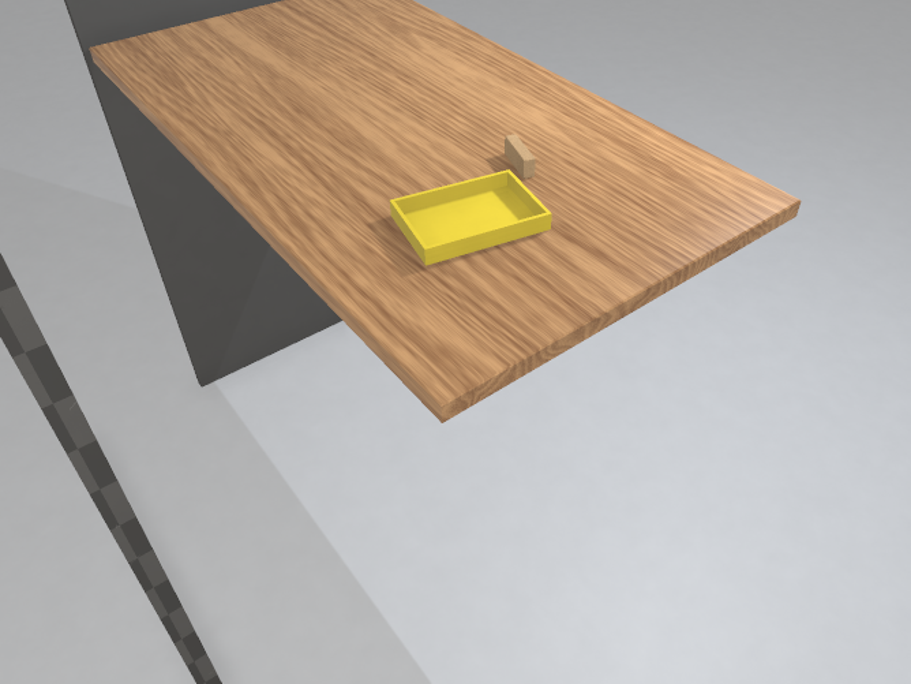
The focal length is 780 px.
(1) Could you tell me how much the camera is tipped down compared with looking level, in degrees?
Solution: 44 degrees
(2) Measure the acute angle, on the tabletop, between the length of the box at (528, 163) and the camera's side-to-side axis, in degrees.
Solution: 72 degrees
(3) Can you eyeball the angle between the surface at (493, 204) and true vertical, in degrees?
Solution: 90 degrees
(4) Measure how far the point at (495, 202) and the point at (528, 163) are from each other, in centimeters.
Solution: 8.5cm
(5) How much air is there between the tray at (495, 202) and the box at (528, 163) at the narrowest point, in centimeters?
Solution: 2.6cm
